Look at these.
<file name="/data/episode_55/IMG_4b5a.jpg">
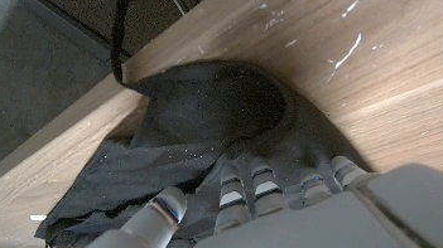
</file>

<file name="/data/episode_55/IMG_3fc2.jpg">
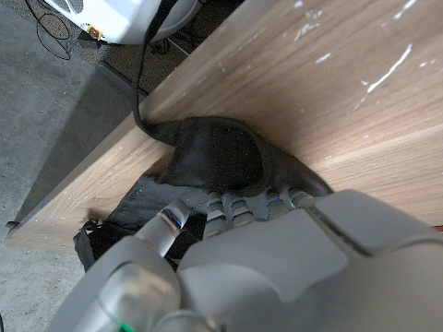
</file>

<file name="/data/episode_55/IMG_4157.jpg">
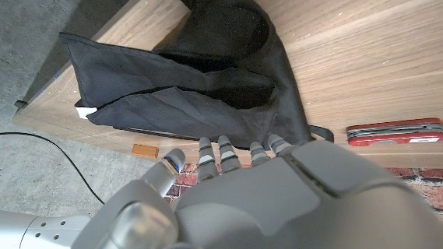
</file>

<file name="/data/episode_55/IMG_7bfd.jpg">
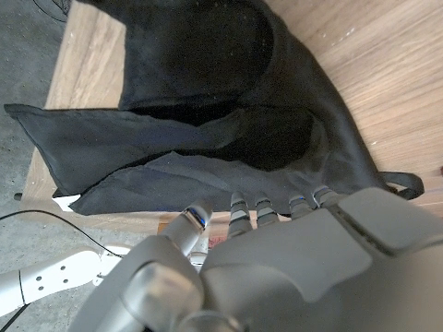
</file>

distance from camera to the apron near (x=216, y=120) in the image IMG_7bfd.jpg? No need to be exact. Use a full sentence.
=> The z-distance from the camera to the apron near (x=216, y=120) in the image IMG_7bfd.jpg is 7 inches.
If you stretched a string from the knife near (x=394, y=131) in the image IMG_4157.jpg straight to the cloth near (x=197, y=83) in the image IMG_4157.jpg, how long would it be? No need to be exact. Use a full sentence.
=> The distance of the knife near (x=394, y=131) in the image IMG_4157.jpg from the cloth near (x=197, y=83) in the image IMG_4157.jpg is about 13 inches.
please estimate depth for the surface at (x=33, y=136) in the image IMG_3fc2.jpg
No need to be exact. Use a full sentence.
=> The estimated depth of the surface at (x=33, y=136) in the image IMG_3fc2.jpg from the camera is 34 inches.
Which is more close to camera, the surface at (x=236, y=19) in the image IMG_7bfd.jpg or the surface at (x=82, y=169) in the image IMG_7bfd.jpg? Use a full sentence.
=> Out of the surface at (x=236, y=19) in the image IMG_7bfd.jpg and the surface at (x=82, y=169) in the image IMG_7bfd.jpg, closest to the camera is the surface at (x=236, y=19) in the image IMG_7bfd.jpg.
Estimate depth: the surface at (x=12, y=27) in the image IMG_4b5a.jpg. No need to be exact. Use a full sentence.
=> The distance from the camera to the surface at (x=12, y=27) in the image IMG_4b5a.jpg comes out to 43 inches.
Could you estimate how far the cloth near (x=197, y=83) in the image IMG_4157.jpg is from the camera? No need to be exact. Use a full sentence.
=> Measured from the camera, the cloth near (x=197, y=83) in the image IMG_4157.jpg is 10 inches away.
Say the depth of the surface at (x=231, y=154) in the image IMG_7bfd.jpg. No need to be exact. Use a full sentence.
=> The range from the camera to the surface at (x=231, y=154) in the image IMG_7bfd.jpg is 8 inches.
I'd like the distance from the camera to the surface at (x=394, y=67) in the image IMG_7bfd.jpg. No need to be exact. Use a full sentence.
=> The z-distance from the camera to the surface at (x=394, y=67) in the image IMG_7bfd.jpg is 5 inches.
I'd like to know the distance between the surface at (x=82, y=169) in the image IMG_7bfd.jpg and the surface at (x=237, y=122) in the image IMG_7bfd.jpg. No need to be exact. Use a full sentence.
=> Measured in 3D, the distance from the surface at (x=82, y=169) in the image IMG_7bfd.jpg to the surface at (x=237, y=122) in the image IMG_7bfd.jpg is 8 inches.
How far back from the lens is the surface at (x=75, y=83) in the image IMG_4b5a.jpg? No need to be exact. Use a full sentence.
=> The distance between the lens and the surface at (x=75, y=83) in the image IMG_4b5a.jpg is 48 inches.
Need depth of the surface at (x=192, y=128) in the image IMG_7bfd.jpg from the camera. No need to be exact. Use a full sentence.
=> From the lens, the surface at (x=192, y=128) in the image IMG_7bfd.jpg is about 7 inches away.
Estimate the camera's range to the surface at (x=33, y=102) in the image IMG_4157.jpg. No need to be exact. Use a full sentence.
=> Along the camera's viewing axis, the surface at (x=33, y=102) in the image IMG_4157.jpg is 16 inches out.
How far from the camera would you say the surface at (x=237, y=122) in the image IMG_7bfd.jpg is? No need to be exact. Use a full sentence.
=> Along the camera's viewing axis, the surface at (x=237, y=122) in the image IMG_7bfd.jpg is 7 inches out.
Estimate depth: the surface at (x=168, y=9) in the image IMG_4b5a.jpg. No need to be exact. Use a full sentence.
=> The camera sees the surface at (x=168, y=9) in the image IMG_4b5a.jpg at a depth of 45 inches.
